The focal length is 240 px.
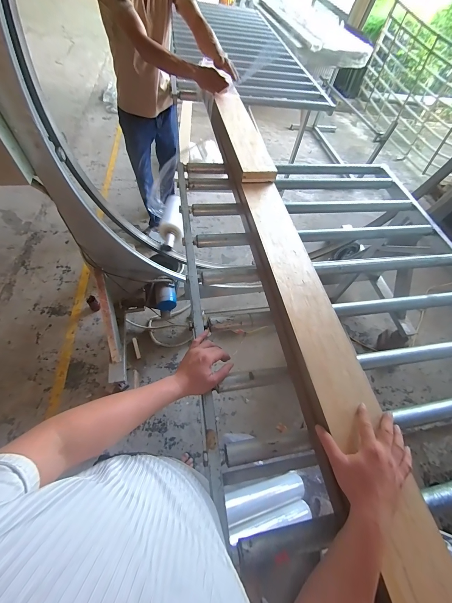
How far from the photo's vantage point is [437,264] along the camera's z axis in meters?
0.856

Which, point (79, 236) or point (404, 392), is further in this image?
point (404, 392)

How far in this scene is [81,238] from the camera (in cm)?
100.9

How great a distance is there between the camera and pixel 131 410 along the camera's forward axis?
43.6cm

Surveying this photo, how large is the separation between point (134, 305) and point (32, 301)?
0.809m

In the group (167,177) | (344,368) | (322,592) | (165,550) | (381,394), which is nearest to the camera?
(165,550)

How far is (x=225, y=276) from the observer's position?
0.703 meters

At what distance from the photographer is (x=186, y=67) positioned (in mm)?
1153

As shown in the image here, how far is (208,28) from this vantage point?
3.631 feet

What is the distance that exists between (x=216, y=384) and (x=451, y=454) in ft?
5.776

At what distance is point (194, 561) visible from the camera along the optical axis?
24.3cm

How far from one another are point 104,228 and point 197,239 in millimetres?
470

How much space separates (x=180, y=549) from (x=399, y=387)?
1860mm

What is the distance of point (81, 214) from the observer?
0.937 metres

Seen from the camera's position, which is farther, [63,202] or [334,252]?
[334,252]

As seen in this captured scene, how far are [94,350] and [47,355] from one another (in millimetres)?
304

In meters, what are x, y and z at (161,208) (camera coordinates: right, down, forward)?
(-0.391, -0.566, 1.454)

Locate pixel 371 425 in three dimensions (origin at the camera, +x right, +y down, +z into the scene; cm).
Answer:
(25.8, 22.0, 42.3)

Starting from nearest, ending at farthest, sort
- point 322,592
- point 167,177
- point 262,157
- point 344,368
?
point 322,592
point 344,368
point 262,157
point 167,177

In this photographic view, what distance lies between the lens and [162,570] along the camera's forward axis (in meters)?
0.215

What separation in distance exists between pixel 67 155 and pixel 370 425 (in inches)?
46.15

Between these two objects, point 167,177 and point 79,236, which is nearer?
point 79,236

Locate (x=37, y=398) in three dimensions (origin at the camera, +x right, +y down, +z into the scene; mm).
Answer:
(-1173, 604, 1485)
